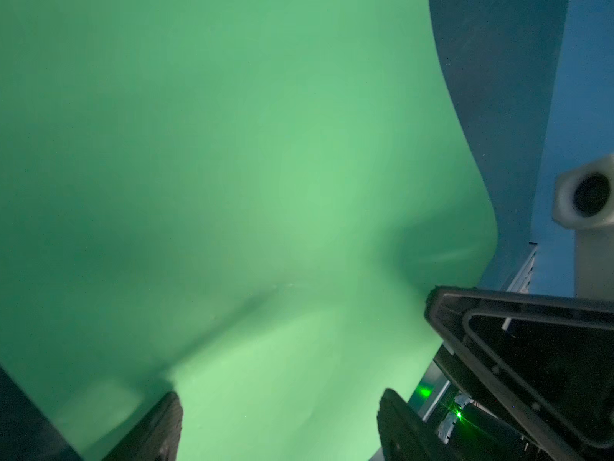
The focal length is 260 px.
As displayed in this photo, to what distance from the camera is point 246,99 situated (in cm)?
7.7

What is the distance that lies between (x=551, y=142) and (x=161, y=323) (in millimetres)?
446

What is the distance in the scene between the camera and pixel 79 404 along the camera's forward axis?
2.69 inches

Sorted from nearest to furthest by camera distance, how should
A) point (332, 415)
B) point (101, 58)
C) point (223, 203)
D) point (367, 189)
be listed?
point (101, 58) < point (223, 203) < point (367, 189) < point (332, 415)

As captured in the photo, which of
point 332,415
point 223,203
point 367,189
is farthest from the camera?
point 332,415

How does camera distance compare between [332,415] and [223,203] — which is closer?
[223,203]

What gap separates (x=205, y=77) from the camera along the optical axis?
0.069m

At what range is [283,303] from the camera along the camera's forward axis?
11.1 centimetres

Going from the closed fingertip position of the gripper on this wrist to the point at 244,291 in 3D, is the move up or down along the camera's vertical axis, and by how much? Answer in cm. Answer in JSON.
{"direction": "up", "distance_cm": 3.3}

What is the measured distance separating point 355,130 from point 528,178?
1.097ft

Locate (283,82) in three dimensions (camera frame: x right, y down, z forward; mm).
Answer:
(-8, -43, 82)

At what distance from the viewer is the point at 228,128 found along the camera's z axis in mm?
77

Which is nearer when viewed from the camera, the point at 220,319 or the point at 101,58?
the point at 101,58

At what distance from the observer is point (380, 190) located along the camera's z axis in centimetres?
12.6

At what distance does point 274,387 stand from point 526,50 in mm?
303

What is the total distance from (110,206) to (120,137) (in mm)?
17

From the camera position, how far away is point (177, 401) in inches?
3.19

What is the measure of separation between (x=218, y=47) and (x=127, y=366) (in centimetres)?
9.4

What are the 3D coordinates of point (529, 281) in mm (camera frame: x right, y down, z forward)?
(365, 79, 465)

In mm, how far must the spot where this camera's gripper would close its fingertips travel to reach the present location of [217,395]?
29

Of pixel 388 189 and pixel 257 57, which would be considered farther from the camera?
pixel 388 189

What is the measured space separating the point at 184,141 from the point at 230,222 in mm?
27

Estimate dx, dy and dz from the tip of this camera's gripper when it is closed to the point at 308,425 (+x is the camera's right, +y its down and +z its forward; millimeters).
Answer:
(11, 50, 54)

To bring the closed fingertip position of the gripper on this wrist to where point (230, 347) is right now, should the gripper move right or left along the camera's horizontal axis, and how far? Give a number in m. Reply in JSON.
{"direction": "left", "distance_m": 0.021}

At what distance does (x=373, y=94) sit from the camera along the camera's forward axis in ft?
0.358

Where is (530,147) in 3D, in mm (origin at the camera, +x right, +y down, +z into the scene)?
(241, -84, 313)

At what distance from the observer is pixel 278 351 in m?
0.117
